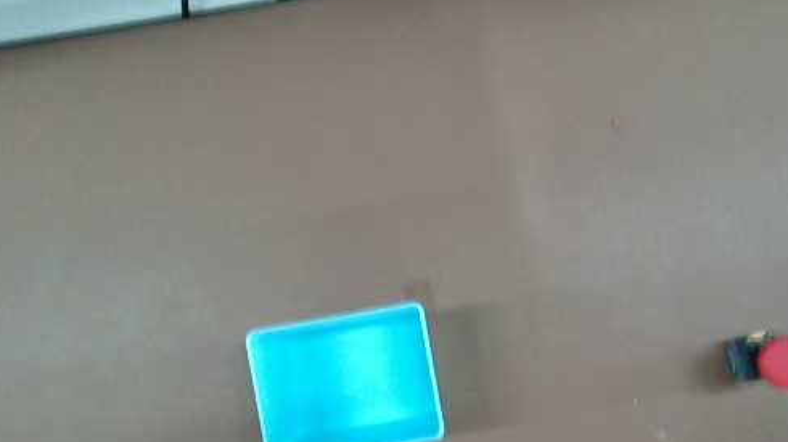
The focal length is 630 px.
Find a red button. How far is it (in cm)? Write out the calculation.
Location: (785, 360)
Opposite edges: (784, 336), (784, 388)
Apparent size = 388 - 336 = 52 px
Physical size: about 3.9 cm
Depth = focal length * physical size / apparent size = 630 * 3.9 / 52 = 47.2 cm
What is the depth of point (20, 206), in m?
0.571
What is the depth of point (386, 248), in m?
0.557
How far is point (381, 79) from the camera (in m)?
0.556
